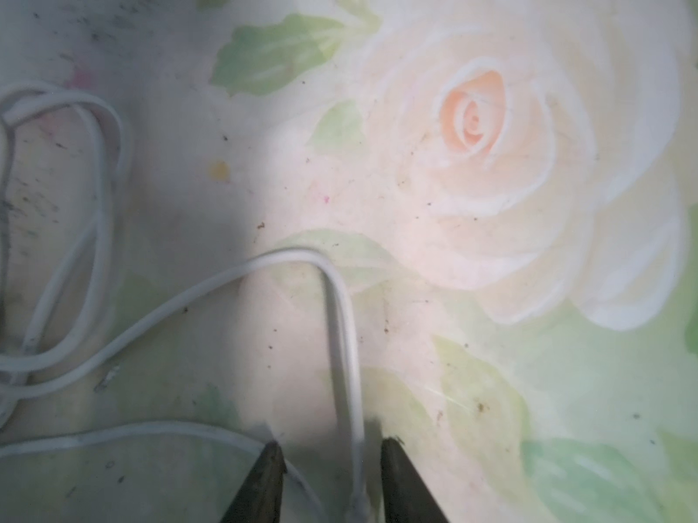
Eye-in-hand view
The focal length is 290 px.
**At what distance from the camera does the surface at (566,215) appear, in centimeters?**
10.6 centimeters

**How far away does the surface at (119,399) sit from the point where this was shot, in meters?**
0.095 meters

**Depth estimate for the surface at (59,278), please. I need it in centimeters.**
10.0 centimeters

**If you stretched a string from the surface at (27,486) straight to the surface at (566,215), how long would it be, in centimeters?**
20.7 centimeters

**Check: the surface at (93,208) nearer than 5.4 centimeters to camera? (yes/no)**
no

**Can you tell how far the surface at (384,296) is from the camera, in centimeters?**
10.1 centimeters

